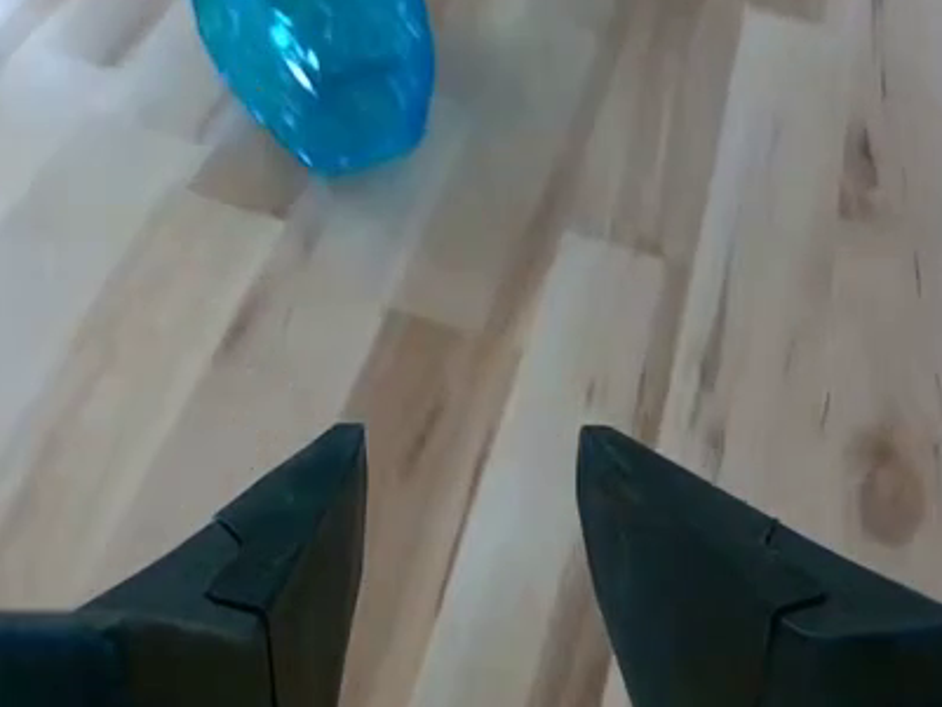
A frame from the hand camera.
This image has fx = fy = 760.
Question: Q: in the gripper frame, how should the end effector translate to align with the blue vase?
Answer: Left: 4.0cm; up: 6.5cm.

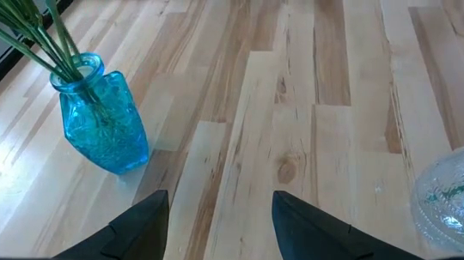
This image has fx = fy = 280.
Question: Q: in the gripper frame, how should the end effector translate to align with the blue vase at x=100, y=117?
Answer: Left: 9.8cm; up: 0.3cm.

